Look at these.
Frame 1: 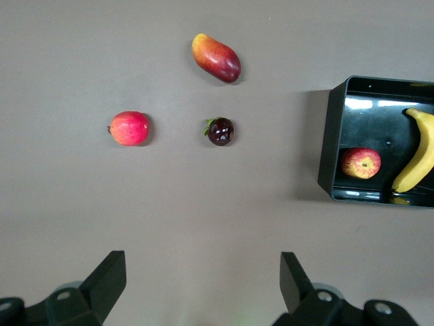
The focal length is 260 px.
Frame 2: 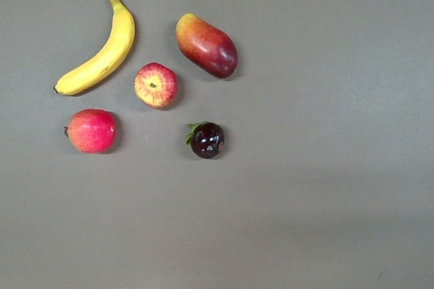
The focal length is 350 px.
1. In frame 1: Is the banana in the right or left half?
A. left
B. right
B. right
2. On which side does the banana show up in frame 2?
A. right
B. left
B. left
